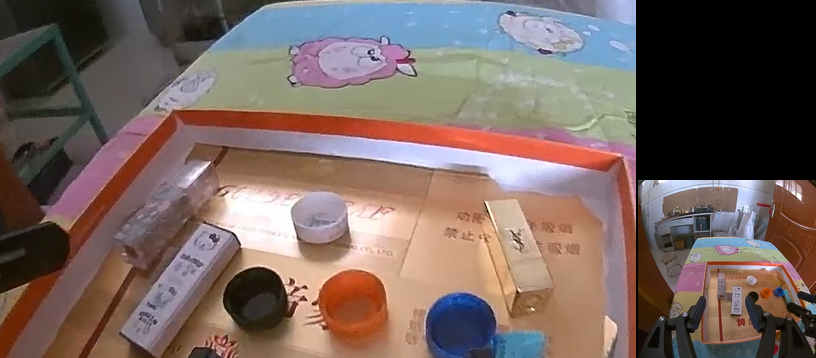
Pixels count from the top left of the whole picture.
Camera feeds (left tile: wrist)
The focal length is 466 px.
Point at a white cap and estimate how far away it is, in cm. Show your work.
Location: (321, 217)
Edge pixels: (291, 221), (347, 215)
Span in pixels = √((347 − 291)² + (221 − 215)²) = 56 px
True span ≈ 3.0 cm
Depth = focal length × true span / span in pixels = 466 × 3.0 / 56 = 25.0 cm
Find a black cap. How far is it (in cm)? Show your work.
Location: (255, 298)
Edge pixels: (231, 318), (283, 281)
Span in pixels = √((283 − 231)² + (318 − 281)²) = 64 px
True span ≈ 3.0 cm
Depth = focal length × true span / span in pixels = 466 × 3.0 / 64 = 21.8 cm
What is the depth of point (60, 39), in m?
1.242
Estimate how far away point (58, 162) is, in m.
1.449
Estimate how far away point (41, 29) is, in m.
1.218
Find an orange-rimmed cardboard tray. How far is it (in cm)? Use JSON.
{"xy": [629, 247], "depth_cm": 19.1}
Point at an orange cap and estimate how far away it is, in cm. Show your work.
Location: (352, 303)
Edge pixels: (348, 270), (356, 341)
Span in pixels = √((356 − 348)² + (341 − 270)²) = 71 px
True span ≈ 3.3 cm
Depth = focal length × true span / span in pixels = 466 × 3.3 / 71 = 21.7 cm
